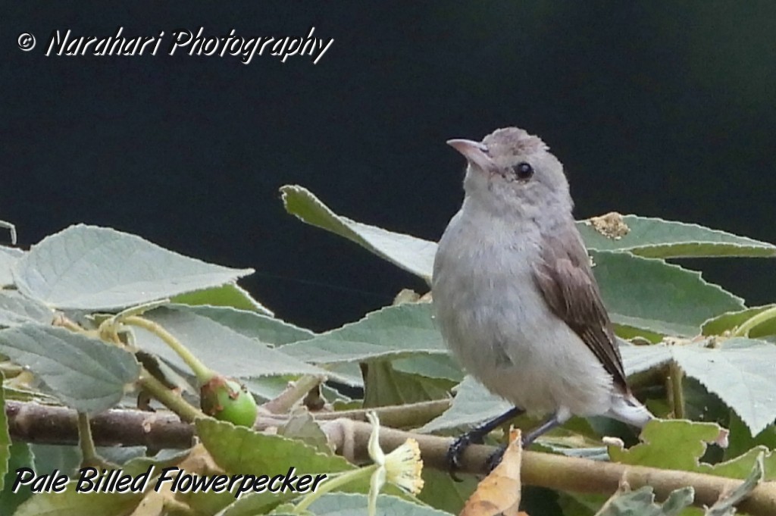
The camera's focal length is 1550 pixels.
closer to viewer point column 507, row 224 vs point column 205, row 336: Point column 205, row 336
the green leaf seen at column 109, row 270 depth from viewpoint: 0.327 meters
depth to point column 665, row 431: 0.300 meters
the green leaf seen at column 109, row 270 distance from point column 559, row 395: 0.148 meters
